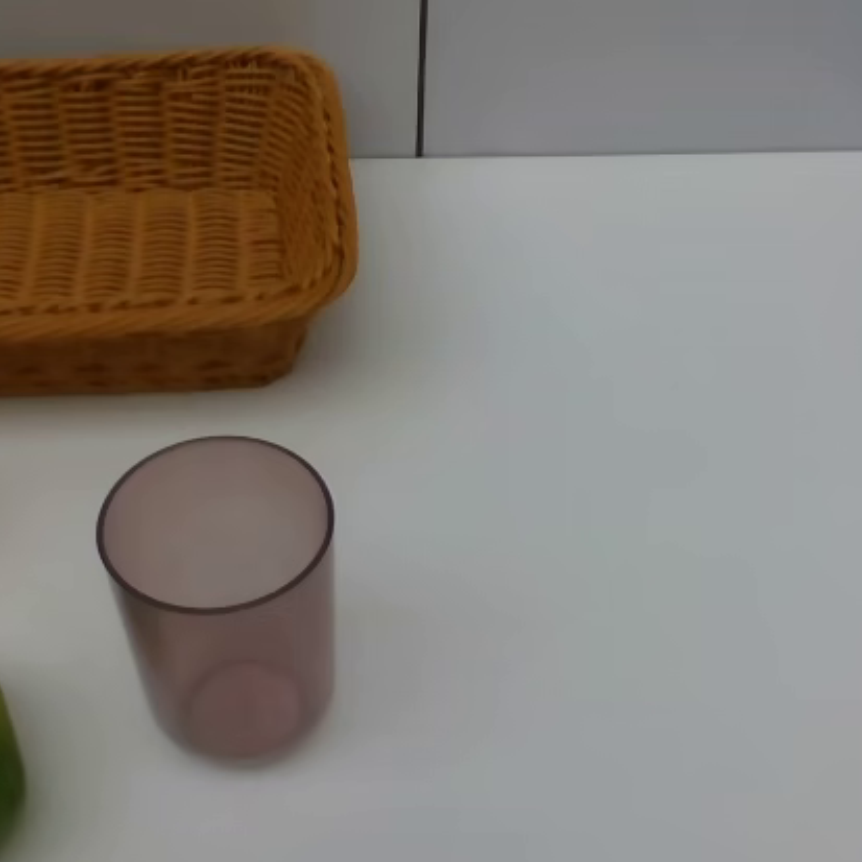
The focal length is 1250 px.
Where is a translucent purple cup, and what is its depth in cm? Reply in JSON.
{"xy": [213, 533], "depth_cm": 40.8}
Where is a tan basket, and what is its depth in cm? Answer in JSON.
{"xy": [107, 222], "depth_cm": 64.7}
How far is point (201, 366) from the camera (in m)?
0.534
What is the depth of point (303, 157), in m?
0.609
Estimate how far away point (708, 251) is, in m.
0.637
